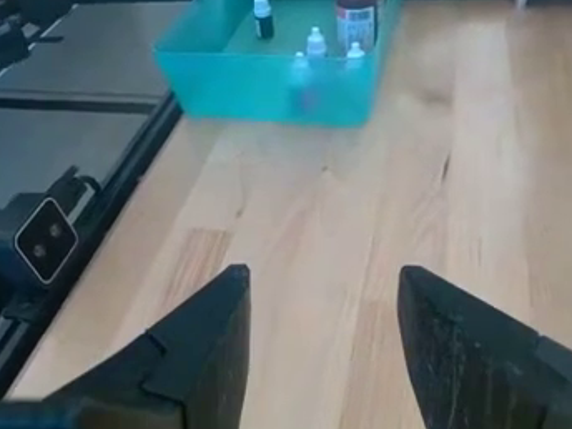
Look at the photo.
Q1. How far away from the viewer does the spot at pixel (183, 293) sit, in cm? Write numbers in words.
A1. thirty-four centimetres

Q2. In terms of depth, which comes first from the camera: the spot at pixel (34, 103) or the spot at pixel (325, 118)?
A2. the spot at pixel (325, 118)

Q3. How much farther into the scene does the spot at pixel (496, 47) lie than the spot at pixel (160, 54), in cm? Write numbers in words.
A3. seven centimetres

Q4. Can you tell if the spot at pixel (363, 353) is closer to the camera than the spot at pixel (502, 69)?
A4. yep

